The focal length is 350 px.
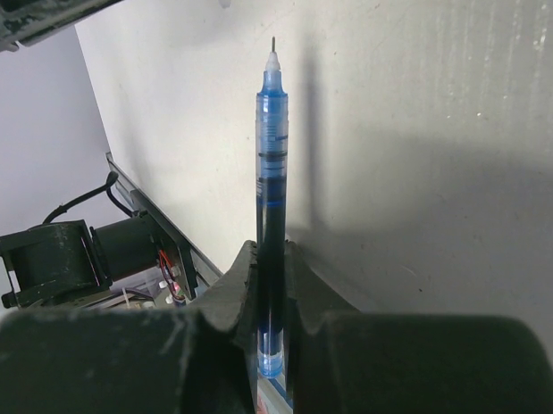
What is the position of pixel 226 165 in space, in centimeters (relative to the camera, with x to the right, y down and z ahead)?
(-2.6, -2.2, 18.4)

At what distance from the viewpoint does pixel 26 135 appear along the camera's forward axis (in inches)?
22.01

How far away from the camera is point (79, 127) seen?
1.965 ft

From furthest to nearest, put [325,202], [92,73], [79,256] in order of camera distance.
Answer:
[92,73], [79,256], [325,202]

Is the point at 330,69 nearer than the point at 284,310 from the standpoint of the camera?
Yes

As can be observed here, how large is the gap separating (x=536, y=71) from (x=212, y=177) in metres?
0.170

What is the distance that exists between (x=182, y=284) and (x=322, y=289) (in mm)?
286

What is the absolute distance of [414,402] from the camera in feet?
0.096

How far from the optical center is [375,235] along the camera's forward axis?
105 millimetres

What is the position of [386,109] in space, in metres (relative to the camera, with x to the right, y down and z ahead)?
(0.028, -0.025, 0.088)

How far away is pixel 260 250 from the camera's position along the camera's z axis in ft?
0.386

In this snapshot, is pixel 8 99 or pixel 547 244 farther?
pixel 8 99

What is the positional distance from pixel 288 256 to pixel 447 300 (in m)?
0.054

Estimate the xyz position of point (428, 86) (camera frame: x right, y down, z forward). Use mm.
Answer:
(34, -27, 77)

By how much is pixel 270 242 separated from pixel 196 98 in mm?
113

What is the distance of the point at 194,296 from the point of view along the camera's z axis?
342 mm

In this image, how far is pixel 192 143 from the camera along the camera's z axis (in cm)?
21.9

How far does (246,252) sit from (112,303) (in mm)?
652

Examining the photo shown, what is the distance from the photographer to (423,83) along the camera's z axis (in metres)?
0.077

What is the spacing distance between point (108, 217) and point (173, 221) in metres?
0.405

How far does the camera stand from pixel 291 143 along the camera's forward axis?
128 millimetres

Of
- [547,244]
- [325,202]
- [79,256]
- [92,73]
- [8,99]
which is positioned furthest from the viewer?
[8,99]

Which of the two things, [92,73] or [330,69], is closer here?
[330,69]
